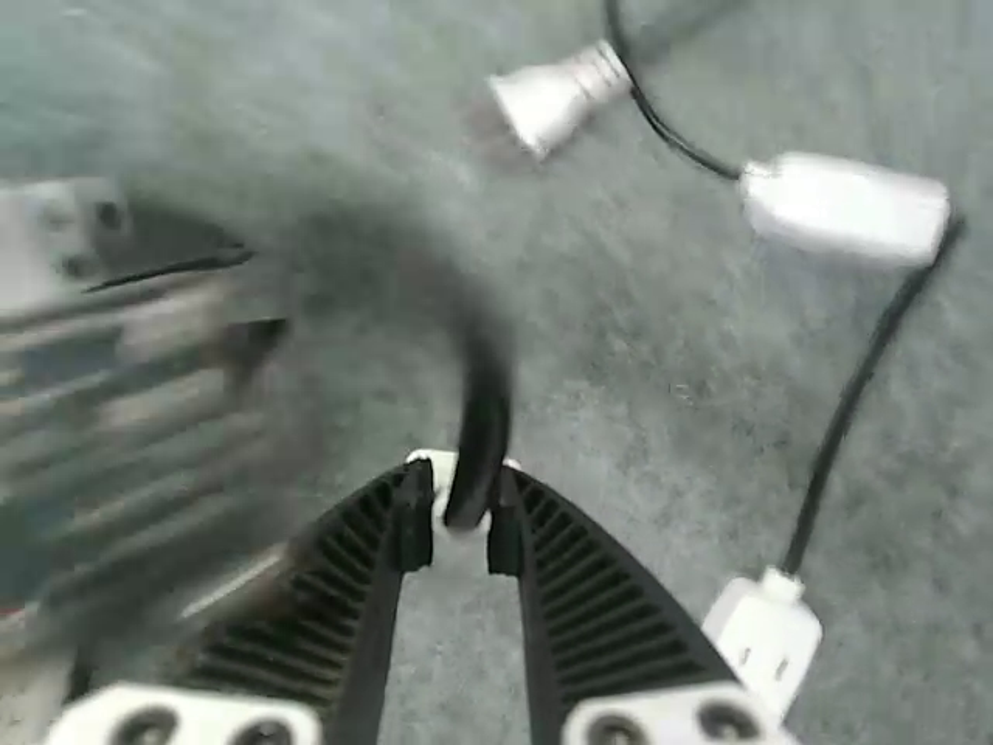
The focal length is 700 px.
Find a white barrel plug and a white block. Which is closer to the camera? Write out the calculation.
White barrel plug: pixel (557, 93), depth: about 22.9 cm
White block: pixel (847, 205), depth: about 20.4 cm
Depths: 20.4 < 22.9
Closer to the camera: white block
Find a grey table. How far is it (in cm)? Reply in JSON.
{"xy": [621, 388], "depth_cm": 23.6}
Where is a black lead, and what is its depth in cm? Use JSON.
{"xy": [847, 419], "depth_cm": 23.5}
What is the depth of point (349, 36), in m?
0.233
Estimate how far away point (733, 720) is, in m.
0.077
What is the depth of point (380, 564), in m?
0.104
